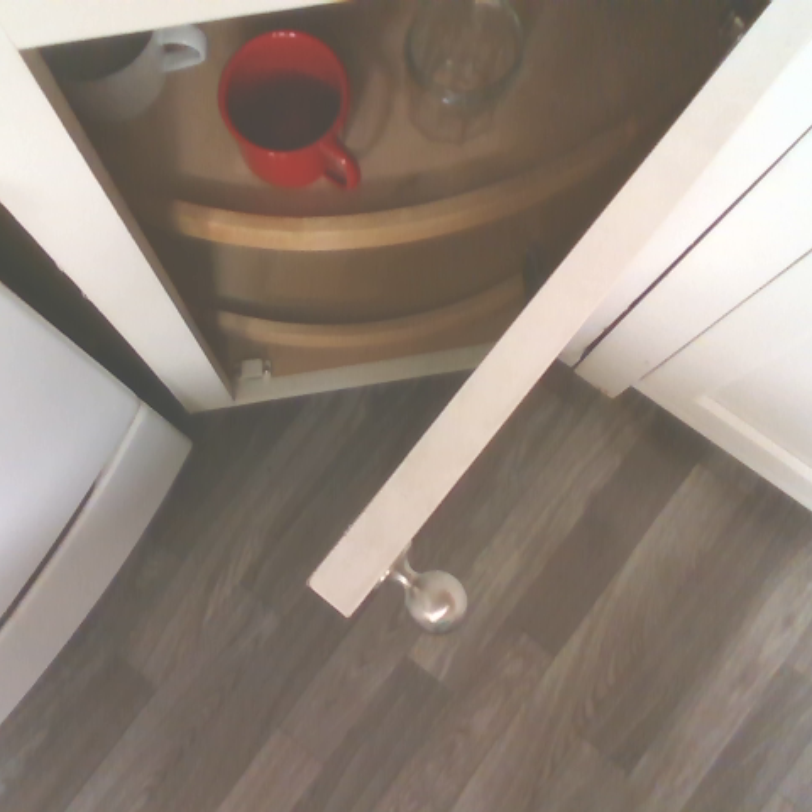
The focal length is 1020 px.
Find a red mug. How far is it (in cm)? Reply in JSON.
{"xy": [286, 107], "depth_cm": 76.4}
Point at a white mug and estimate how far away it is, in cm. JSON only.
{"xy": [136, 61], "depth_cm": 70.5}
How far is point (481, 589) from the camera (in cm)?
112.7
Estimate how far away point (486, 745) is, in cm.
110.1
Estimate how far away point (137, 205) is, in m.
0.74
